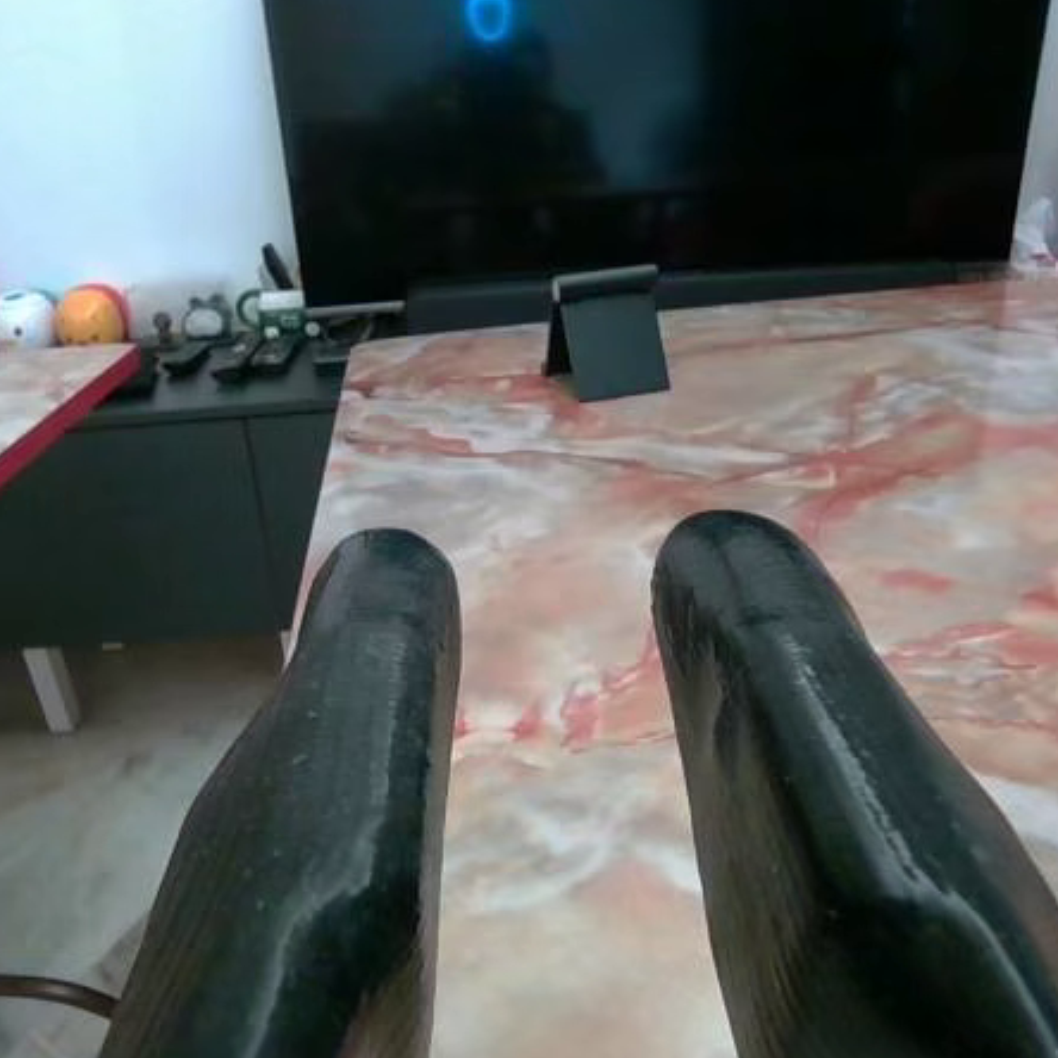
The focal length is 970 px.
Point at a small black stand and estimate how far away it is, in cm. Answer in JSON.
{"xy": [604, 344], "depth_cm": 63.9}
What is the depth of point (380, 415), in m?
0.65
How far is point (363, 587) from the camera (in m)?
0.08
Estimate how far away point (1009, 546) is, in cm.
40.7
